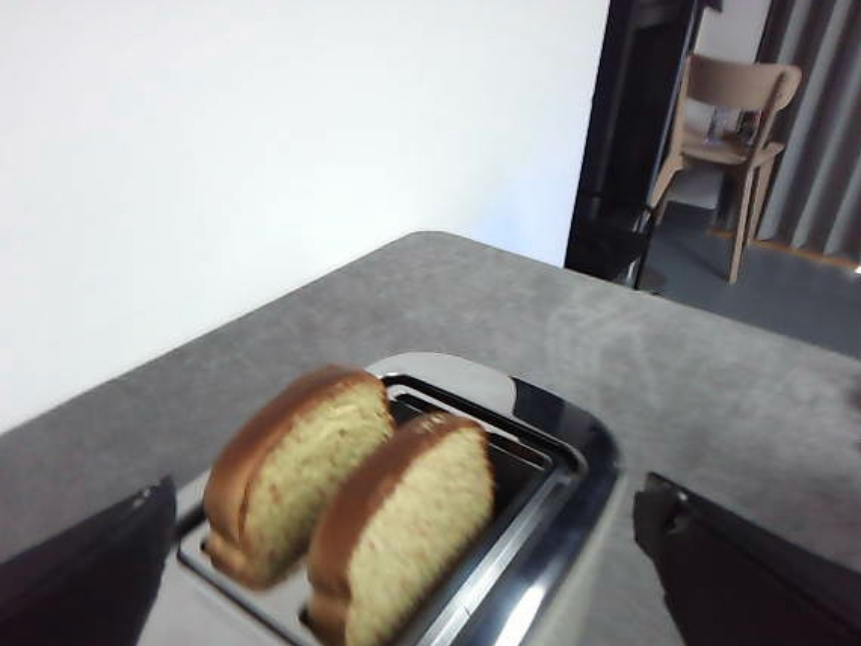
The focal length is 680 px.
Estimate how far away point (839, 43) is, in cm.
272.7
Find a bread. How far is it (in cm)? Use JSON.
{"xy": [289, 458], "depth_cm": 27.9}
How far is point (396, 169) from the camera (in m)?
0.972
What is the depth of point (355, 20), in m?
0.798
